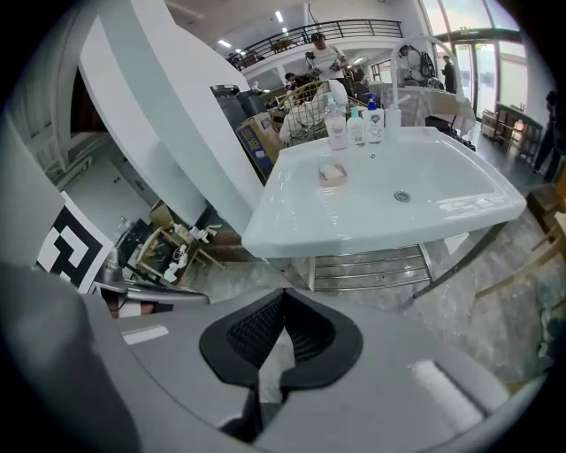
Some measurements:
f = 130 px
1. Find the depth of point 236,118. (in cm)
Point 236,118 sits about 89.9 cm away.
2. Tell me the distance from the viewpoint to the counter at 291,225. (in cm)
The depth is 24.7 cm.
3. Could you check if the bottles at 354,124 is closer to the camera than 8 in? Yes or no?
No
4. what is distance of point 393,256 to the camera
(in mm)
Depth: 797 mm.
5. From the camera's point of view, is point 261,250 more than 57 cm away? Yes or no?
No
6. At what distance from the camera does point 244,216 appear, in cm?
Looks like 72.4 cm.
